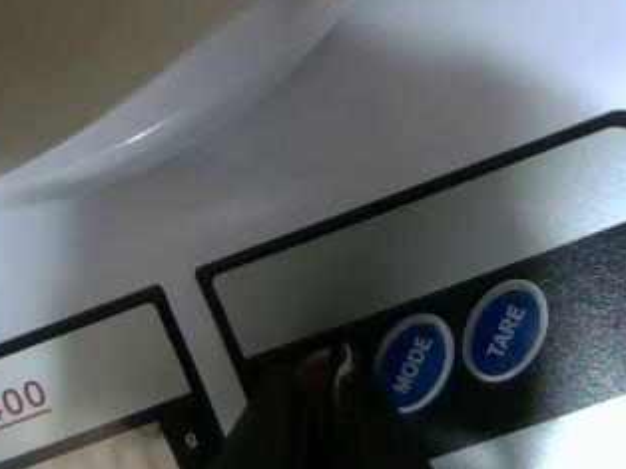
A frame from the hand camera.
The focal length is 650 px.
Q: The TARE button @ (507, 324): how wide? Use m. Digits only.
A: 0.011
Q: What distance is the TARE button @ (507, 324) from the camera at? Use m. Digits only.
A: 0.093
